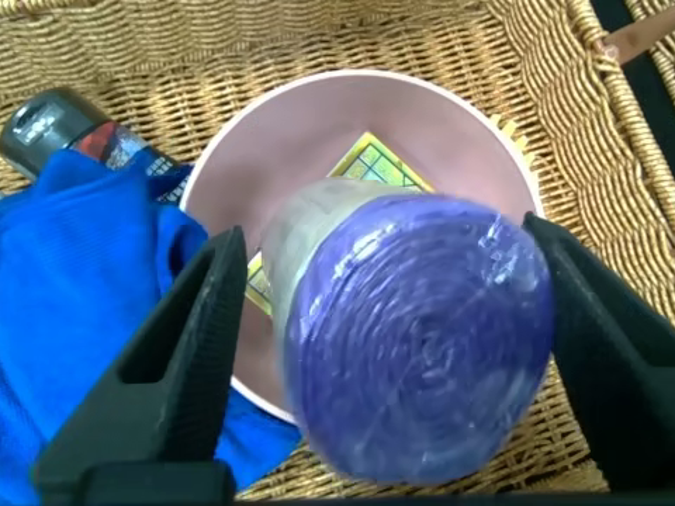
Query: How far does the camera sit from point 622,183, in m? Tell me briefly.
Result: Its depth is about 0.229 m.
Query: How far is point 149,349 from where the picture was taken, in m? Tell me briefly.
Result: Estimated at 0.087 m.
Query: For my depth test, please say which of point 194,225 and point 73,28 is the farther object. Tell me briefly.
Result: Point 73,28.
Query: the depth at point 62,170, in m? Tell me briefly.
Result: That's 0.182 m.
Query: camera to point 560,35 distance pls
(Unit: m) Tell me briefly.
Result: 0.241 m, roughly.
